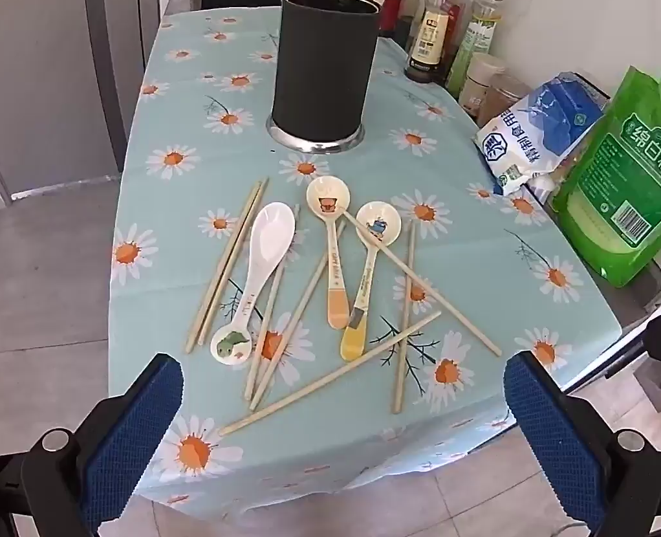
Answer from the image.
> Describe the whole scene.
A table with a light blue, flowery cover has three spoons and several wooden chopsticks scattered across it. A black cylindrical container stands behind them, and bottles, jars and blue-and-white and green packages are along the right side. Two black gripper fingers with blue pads reach in from the bottom corners.
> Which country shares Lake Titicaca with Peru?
Bolivia
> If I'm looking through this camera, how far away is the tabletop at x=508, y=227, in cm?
40.5
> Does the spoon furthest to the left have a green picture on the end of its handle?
Yes, there is a green cartoon picture on the end of its handle.
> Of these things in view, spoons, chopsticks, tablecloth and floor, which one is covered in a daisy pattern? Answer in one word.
Tablecloth
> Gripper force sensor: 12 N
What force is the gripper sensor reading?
The gripper force sensor reads 12 N.
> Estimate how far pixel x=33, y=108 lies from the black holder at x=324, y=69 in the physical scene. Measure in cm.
148.3
